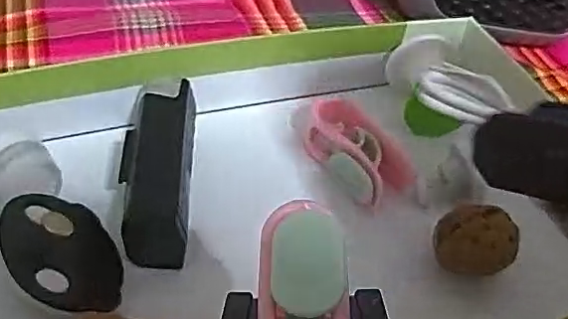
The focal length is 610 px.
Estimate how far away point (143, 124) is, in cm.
20.2
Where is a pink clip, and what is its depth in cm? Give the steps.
Pixel: (342, 135)
Edges: (307, 105), (397, 191)
Span in pixels = √((397 - 307)² + (191 - 105)²) = 124 px
Actual span ≈ 4.8 cm
Distance = focal length × actual span / span in pixels = 610 × 4.8 / 124 = 23.6 cm
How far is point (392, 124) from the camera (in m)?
0.263
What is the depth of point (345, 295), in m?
0.115
